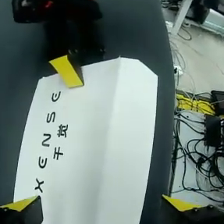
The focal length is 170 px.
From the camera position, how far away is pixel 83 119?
16.1 cm

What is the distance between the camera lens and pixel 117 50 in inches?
11.67

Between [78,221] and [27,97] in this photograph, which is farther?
[27,97]

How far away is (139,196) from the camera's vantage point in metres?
0.133

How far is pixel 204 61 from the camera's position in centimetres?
121.6

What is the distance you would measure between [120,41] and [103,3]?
0.149m

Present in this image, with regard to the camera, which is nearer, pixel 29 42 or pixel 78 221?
pixel 78 221

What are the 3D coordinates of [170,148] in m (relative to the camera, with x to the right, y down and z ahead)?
(0.092, 0.054, 0.240)

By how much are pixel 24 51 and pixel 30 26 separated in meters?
0.090

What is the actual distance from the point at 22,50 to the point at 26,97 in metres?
0.122

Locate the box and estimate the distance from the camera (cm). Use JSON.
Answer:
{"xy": [101, 145], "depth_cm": 14.2}

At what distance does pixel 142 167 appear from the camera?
141mm

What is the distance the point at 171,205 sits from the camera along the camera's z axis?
86 millimetres

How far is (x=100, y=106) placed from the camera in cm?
15.7

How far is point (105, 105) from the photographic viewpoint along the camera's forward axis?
0.506 ft

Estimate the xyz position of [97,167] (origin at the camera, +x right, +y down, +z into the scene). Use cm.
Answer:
(-1.2, 4.8, 13.6)

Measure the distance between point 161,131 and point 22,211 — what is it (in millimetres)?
223
